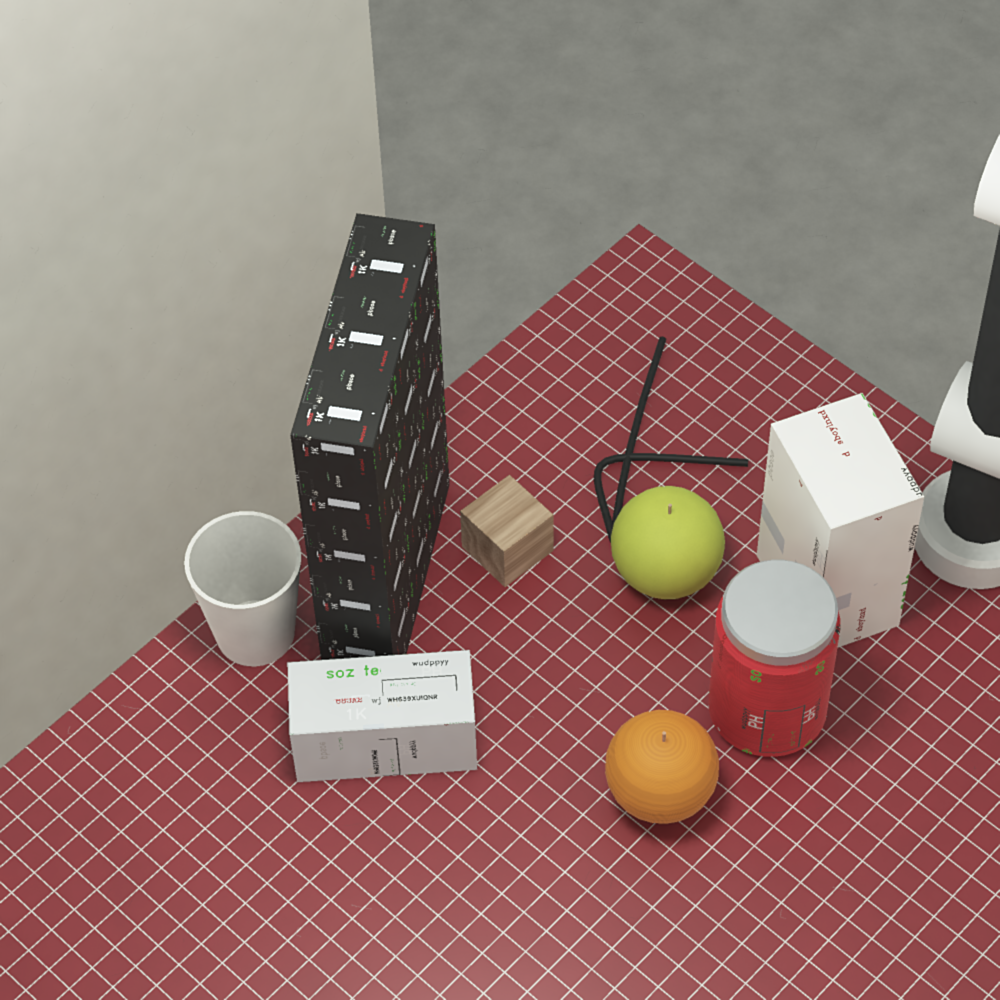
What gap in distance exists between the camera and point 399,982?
1827 millimetres

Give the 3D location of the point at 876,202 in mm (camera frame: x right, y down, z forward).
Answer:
(477, -377, 3443)

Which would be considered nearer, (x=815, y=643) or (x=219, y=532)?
(x=815, y=643)

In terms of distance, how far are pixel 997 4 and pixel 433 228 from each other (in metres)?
2.02

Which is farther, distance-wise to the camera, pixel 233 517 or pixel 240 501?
pixel 240 501

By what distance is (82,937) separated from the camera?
1.85 m

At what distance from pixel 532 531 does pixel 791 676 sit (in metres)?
0.25

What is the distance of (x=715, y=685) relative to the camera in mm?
1890

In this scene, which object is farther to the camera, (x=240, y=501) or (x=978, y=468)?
(x=240, y=501)

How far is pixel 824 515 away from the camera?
1836 mm

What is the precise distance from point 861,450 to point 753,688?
7.10 inches

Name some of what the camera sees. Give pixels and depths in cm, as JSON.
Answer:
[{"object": "box", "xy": [374, 441], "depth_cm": 170.7}, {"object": "cup", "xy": [243, 576], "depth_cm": 197.6}]

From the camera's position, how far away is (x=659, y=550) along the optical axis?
1.94 m

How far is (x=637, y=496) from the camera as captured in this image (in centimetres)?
197.3

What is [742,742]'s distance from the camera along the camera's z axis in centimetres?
190.8

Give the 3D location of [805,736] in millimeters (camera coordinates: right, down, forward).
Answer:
(214, 166, 1904)

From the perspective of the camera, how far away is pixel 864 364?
3296 millimetres

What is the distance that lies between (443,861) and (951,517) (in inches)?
17.64
